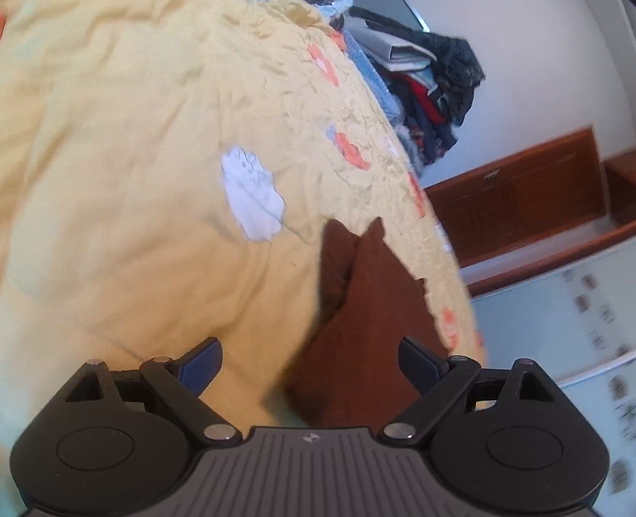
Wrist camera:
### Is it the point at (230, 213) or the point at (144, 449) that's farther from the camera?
point at (230, 213)

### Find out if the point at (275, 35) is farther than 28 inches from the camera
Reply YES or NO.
NO

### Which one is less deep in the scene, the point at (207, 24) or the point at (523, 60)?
point at (207, 24)

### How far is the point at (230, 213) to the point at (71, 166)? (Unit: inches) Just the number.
3.9

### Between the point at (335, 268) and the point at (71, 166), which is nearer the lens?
point at (71, 166)

